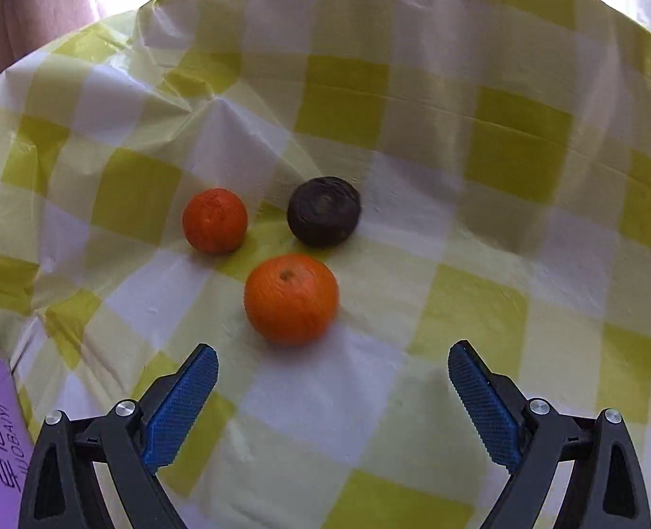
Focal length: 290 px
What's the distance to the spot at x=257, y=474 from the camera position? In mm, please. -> Approximately 98 millimetres
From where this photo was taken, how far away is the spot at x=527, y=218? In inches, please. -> Approximately 5.5 inches
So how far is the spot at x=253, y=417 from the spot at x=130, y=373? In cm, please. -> Approximately 7.6 centimetres
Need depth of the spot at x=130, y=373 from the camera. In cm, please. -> Approximately 12.5 centimetres
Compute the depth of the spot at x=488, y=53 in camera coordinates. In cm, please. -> Approximately 11.1 centimetres
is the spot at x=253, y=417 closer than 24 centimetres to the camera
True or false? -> True
